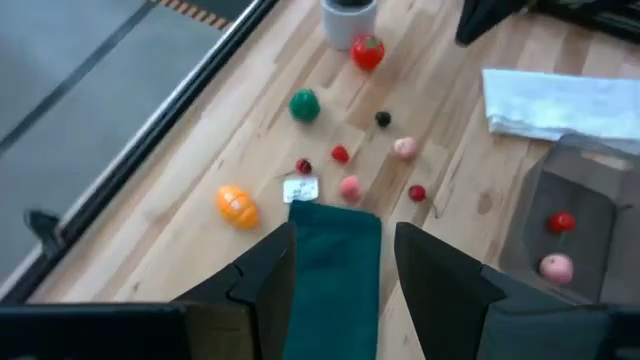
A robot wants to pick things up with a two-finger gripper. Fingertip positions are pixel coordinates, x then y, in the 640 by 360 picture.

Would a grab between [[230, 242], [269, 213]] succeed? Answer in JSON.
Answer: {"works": false, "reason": "slips"}

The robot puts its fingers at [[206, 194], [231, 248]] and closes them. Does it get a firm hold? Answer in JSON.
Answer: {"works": false, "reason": "slips"}

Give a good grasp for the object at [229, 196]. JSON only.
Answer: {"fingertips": [[217, 222], [258, 196]]}

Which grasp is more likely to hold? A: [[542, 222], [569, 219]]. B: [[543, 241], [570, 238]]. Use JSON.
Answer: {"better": "A", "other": "slips"}

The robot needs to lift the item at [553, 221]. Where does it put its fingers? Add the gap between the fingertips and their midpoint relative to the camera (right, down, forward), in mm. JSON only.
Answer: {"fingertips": [[543, 212], [569, 237]], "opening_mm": 44, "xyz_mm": [318, 56, 435]}

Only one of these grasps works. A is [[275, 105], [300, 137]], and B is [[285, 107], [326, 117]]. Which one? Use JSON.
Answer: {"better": "B", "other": "slips"}

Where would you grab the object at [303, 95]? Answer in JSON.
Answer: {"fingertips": [[284, 114], [326, 110]]}

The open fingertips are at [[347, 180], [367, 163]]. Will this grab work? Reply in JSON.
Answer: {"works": false, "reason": "misses"}

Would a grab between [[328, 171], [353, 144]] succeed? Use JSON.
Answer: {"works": true}

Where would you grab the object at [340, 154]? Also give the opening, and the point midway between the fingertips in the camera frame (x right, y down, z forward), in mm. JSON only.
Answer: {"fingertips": [[331, 166], [349, 149]], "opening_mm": 40, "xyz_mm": [28, -38, 482]}

